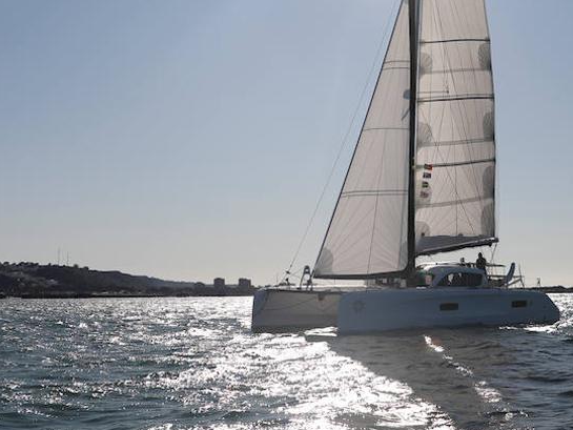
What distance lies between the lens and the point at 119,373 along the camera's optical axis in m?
24.7

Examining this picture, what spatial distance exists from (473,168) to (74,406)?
77.1 ft

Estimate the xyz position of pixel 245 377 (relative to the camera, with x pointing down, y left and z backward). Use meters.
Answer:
(4.19, 0.95, -21.80)

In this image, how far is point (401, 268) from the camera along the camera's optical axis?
116 ft

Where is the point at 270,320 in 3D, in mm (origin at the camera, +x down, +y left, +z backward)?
(4769, 543, -38145)

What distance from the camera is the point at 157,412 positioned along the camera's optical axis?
54.2ft

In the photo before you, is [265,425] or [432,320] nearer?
[265,425]

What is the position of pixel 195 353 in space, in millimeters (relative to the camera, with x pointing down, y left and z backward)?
(5000, 3166, -30882)

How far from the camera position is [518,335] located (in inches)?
1274

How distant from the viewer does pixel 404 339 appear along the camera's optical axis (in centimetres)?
3119

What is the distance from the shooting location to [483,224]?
121 ft

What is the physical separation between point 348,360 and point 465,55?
1777 centimetres

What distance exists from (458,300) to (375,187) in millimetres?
6028

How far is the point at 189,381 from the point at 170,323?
40.8m

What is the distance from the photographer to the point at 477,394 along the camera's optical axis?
56.0 feet

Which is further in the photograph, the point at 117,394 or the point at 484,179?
the point at 484,179

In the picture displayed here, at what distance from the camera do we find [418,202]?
36147mm

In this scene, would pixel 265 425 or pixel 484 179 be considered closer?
pixel 265 425

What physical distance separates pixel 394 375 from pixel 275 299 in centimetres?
1720

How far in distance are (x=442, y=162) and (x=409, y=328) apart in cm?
800

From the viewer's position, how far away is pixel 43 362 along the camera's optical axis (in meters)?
29.5

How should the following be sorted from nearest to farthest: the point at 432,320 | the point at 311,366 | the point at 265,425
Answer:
1. the point at 265,425
2. the point at 311,366
3. the point at 432,320

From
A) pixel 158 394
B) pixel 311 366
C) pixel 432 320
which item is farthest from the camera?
pixel 432 320
